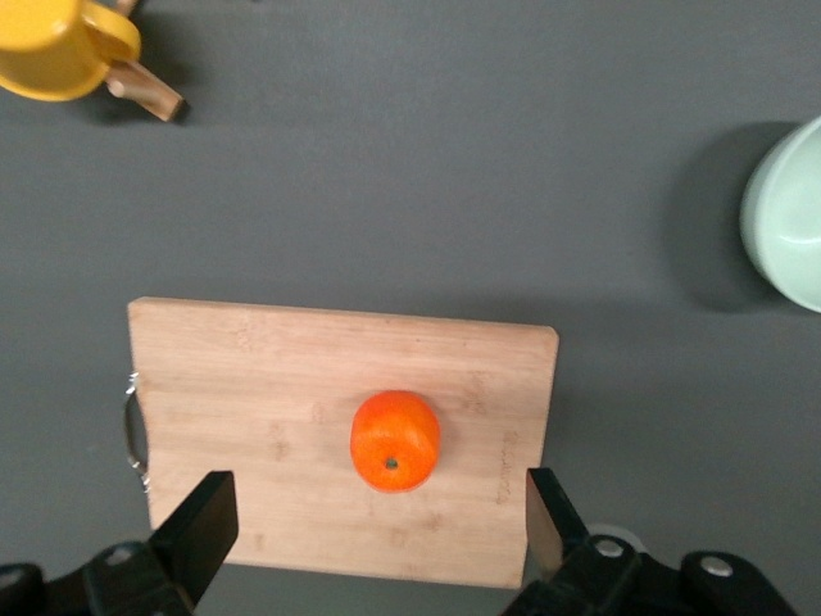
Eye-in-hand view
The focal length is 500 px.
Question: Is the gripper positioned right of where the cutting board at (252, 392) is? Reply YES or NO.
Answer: YES

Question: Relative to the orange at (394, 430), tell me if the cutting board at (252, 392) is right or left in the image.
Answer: left

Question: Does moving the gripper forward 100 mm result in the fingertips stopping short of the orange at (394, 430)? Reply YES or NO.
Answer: YES

